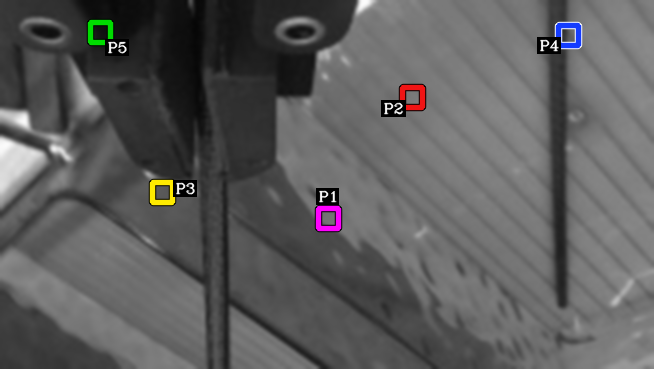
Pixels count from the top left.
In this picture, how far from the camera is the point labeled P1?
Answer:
8.5 inches
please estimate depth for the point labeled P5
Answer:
2.8 inches
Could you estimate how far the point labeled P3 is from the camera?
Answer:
7.9 inches
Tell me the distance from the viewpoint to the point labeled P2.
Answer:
9.3 inches
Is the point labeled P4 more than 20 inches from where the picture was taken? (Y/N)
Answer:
N
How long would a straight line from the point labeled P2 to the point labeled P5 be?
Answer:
6.9 inches
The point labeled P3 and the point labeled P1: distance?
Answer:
2.3 inches
